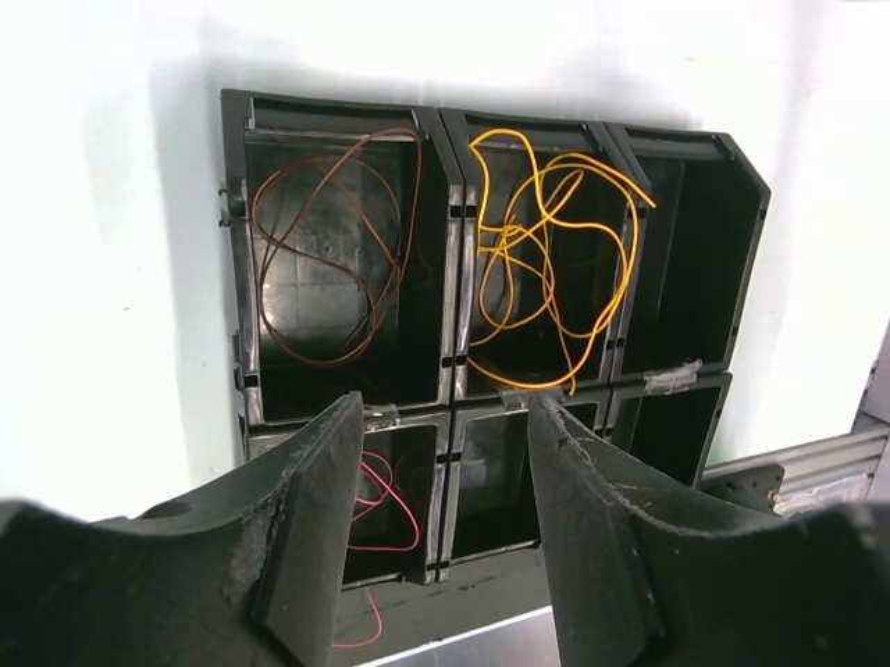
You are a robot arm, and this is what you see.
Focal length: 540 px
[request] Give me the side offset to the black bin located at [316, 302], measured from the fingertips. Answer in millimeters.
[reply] Left 87 millimeters.
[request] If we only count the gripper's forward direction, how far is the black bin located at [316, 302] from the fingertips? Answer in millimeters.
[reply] 168 millimeters.
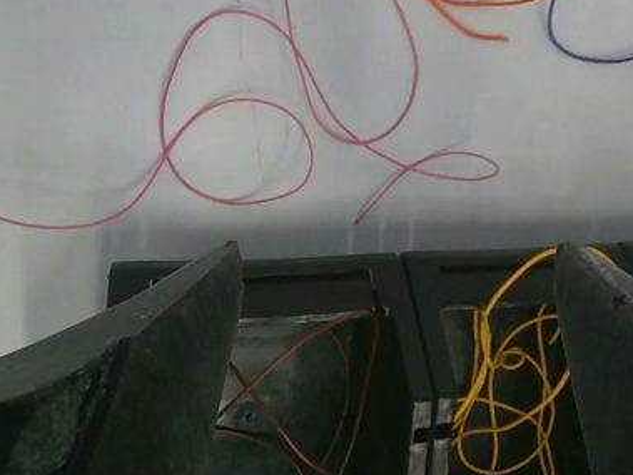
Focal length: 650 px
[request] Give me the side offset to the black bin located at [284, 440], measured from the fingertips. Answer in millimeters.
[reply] Left 58 millimeters.
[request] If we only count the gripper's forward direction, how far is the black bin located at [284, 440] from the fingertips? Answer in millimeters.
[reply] 25 millimeters.
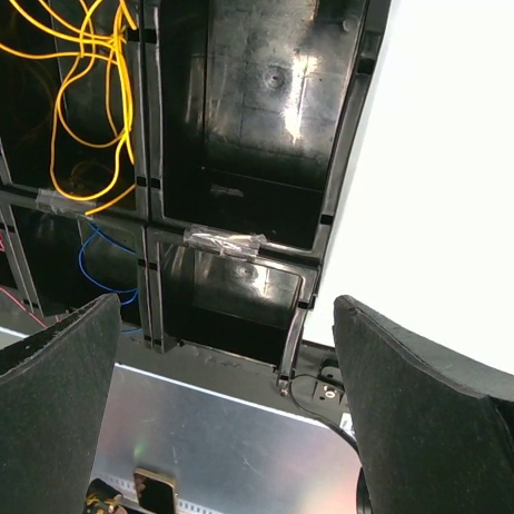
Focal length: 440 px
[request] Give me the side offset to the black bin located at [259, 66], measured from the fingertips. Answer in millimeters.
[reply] Right 23 millimeters.
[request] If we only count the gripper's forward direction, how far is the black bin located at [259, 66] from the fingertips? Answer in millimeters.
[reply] 203 millimeters.
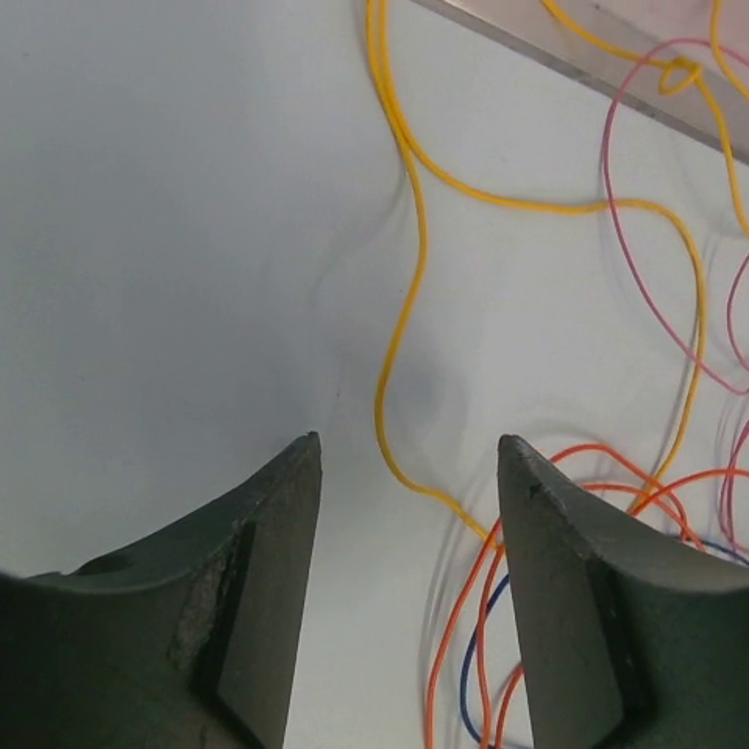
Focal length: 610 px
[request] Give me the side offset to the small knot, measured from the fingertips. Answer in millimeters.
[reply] Right 92 millimeters.
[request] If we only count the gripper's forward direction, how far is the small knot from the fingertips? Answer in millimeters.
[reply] 129 millimeters.
